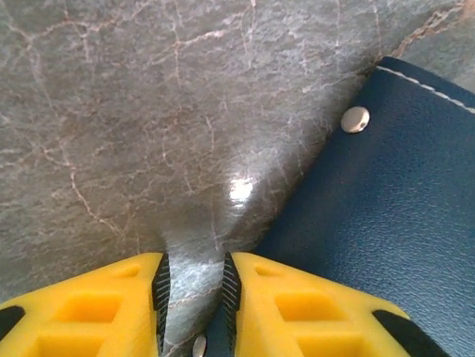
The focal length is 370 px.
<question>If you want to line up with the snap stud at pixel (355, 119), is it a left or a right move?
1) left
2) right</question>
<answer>2</answer>
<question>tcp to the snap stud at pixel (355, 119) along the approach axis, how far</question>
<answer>11 mm.</answer>
